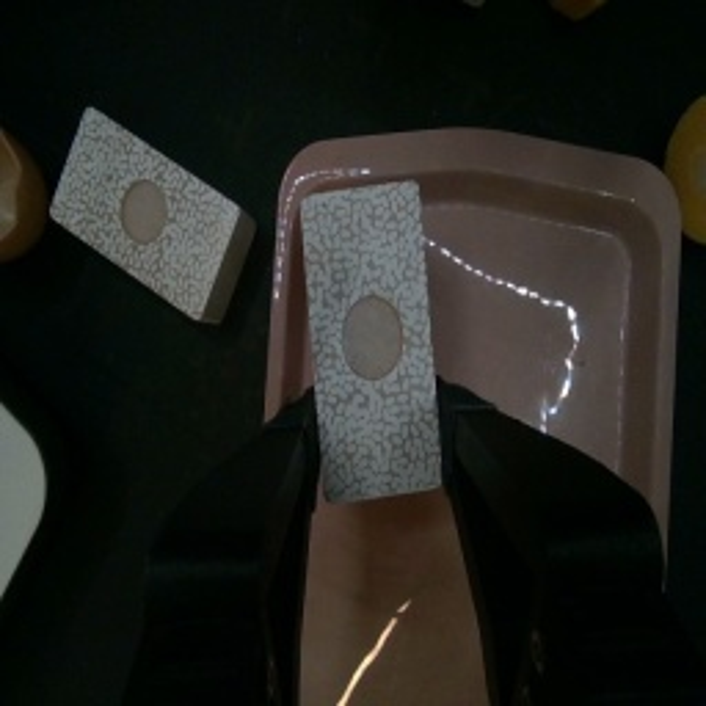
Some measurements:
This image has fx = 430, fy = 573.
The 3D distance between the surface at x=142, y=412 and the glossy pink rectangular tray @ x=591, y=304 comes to 0.184 metres.
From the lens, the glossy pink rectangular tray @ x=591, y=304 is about 0.163 metres away.
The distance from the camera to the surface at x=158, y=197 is 0.161 metres.
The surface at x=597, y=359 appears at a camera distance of 0.163 metres.
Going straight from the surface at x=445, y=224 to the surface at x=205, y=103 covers 0.107 metres.
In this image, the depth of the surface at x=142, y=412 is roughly 0.182 metres.
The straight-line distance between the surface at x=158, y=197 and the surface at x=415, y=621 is 0.156 metres.
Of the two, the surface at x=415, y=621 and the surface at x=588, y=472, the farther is the surface at x=415, y=621.
